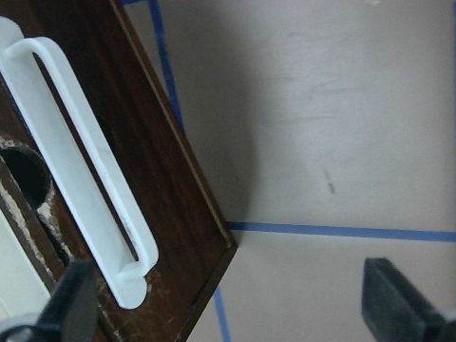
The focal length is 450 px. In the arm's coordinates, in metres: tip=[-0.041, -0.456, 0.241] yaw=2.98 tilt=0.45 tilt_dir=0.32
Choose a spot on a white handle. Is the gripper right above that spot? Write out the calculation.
White handle: at (12, 50)
Going straight down, the gripper lands at: (333, 94)
Gap right in the picture ≈ -0.165 m
Gap up in the picture ≈ 0.055 m
Picture right, in the arm's axes = (cos(yaw), sin(yaw)) = (cos(2.98), sin(2.98)) = (-0.987, 0.161)
Picture up, in the arm's axes = (-sin(yaw), cos(yaw)) = (-0.161, -0.987)
Move = gap right × picture right + gap up × picture up = -0.165 × (-0.987, 0.161) + 0.055 × (-0.161, -0.987) = (0.154, -0.081) m
Target = tip + move = (-0.041, -0.456) + (0.154, -0.081) = (0.113, -0.537) m
Length of the move = √(0.154² + (-0.081)²) = 0.174 m
Lined up (within 0.02 m)? 0.174 ≥ 0.02, so no
